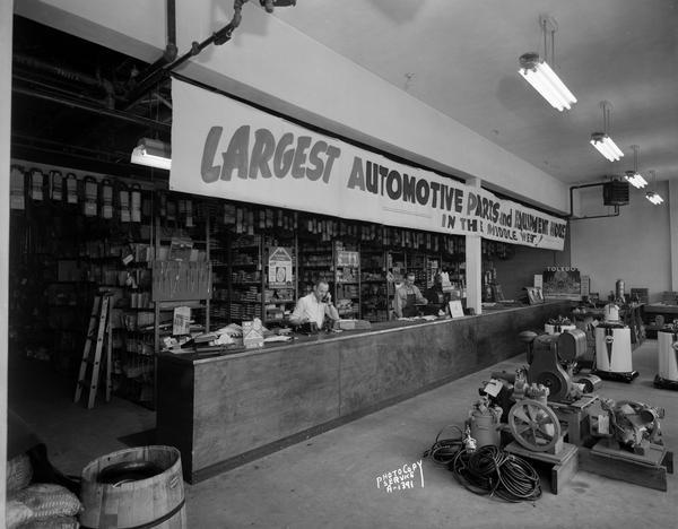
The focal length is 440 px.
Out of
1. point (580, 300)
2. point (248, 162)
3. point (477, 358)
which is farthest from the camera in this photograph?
point (580, 300)

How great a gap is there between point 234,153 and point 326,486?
2.52 m

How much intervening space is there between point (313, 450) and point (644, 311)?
31.0 feet

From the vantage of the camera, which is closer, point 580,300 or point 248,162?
point 248,162

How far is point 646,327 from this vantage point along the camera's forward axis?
9828mm

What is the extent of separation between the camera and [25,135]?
526cm

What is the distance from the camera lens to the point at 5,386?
1394 mm

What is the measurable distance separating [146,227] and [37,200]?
1137 mm

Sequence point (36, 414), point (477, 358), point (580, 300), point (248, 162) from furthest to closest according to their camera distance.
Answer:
point (580, 300), point (477, 358), point (36, 414), point (248, 162)

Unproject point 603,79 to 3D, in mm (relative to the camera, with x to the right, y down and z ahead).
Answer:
(2998, -2090, 4938)

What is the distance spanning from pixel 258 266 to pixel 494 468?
4647 mm

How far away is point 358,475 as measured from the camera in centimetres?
330

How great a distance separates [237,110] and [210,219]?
3002 mm

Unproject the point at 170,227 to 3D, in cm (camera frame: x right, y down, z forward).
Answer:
(-220, -48, 569)

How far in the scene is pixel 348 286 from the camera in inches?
332

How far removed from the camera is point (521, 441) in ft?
10.9

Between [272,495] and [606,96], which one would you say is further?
[606,96]

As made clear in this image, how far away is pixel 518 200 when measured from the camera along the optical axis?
29.0 ft

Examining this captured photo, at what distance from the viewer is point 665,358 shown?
5.75m

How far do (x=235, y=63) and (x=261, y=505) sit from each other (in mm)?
3130

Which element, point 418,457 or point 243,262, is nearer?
point 418,457

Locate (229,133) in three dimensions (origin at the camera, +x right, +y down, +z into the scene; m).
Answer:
(-0.80, -0.96, 3.22)

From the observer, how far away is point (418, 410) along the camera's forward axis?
4.82 metres
